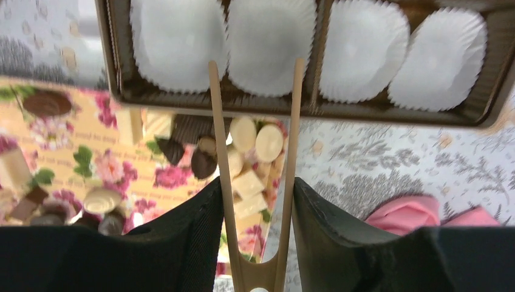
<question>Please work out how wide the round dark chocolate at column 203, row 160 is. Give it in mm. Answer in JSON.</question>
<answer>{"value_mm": 28}</answer>
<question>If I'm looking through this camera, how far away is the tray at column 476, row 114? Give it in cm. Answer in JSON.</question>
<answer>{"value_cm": 23.2}</answer>
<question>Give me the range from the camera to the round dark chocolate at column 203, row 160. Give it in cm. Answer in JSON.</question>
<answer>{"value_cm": 26.1}</answer>
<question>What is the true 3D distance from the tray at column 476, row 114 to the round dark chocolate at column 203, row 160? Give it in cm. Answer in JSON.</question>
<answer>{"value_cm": 25.5}</answer>
